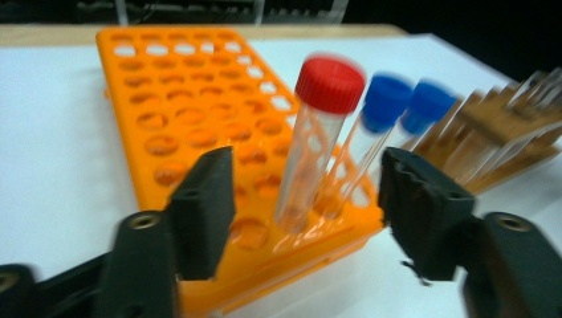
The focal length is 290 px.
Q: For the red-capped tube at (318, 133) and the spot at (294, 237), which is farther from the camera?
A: spot at (294, 237)
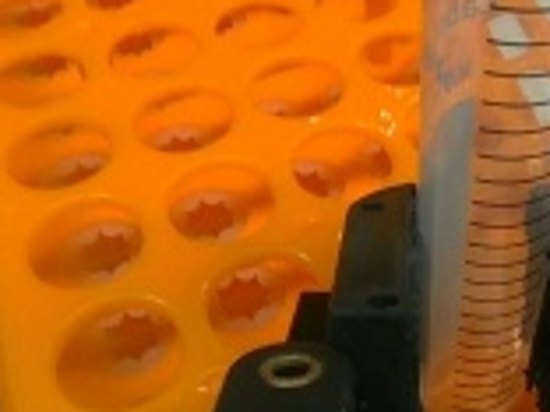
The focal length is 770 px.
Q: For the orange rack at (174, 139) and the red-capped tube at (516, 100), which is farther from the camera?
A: orange rack
